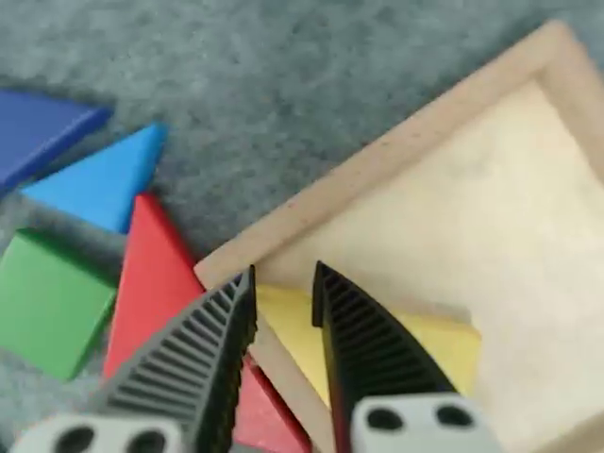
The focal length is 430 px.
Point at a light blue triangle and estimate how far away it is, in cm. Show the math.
Position in the image: (105, 184)
Edge pixels: (90, 155), (127, 229)
Size in the image = sqrt((127 - 90)^2 + (229 - 155)^2) = 83 px
Real size ≈ 2.4 cm
Distance from the camera = focal length * real size / size in the image = 430 * 2.4 / 83 = 12.4 cm
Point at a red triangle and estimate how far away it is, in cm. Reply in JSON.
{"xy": [152, 274], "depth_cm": 12.6}
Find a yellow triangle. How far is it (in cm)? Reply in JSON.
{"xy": [444, 344], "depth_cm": 12.3}
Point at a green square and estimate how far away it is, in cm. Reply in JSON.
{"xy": [47, 302], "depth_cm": 12.8}
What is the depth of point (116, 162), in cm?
12.3
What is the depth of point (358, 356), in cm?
9.0
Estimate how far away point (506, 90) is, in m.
0.117
